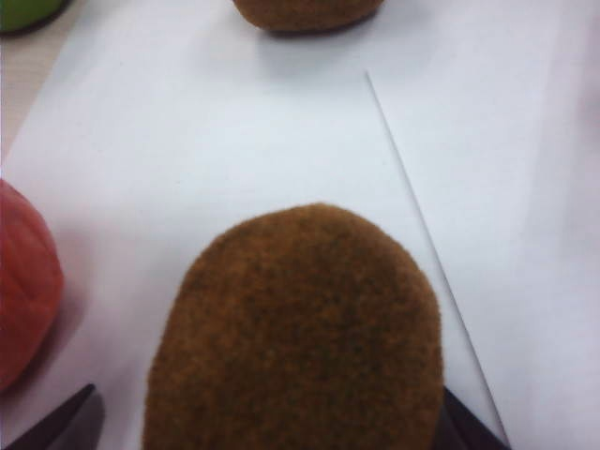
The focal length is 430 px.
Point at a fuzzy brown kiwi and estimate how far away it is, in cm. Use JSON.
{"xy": [300, 337], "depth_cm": 7.2}
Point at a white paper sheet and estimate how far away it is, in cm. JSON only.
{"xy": [233, 140], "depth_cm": 16.5}
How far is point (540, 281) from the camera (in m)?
0.12
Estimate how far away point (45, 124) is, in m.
0.19
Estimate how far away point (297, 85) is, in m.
0.17
